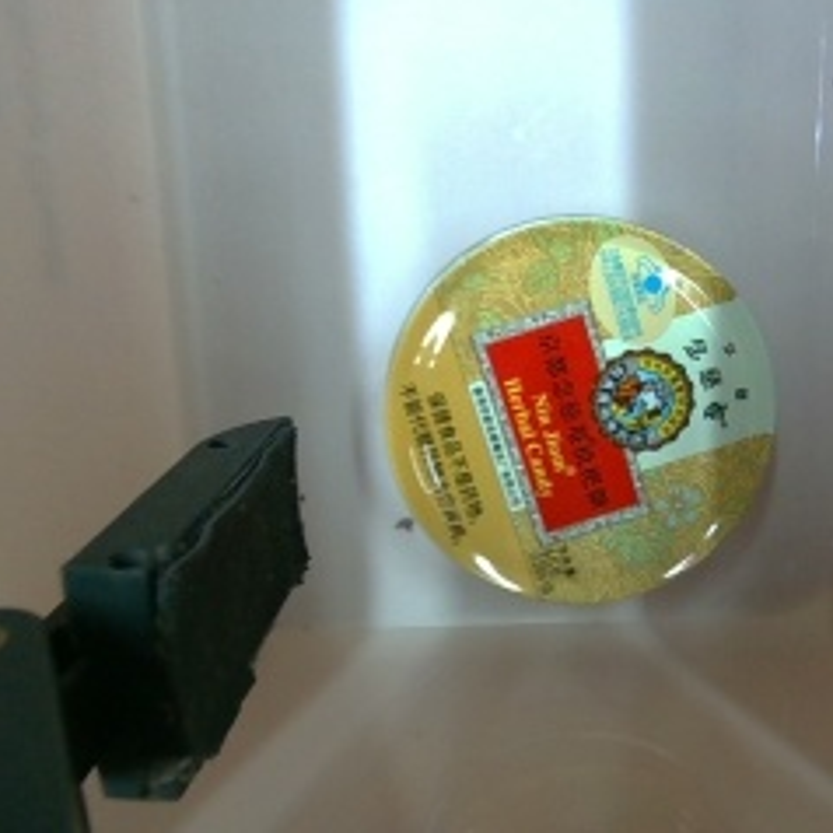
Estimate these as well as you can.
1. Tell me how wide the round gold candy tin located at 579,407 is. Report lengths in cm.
About 6.8 cm.
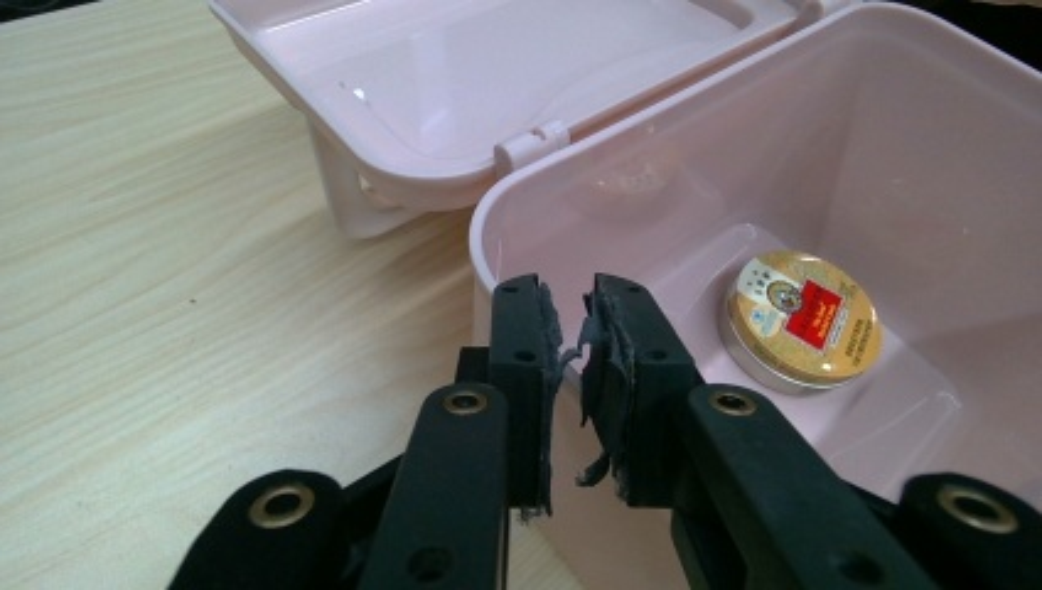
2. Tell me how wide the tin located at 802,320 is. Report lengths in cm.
About 6.9 cm.
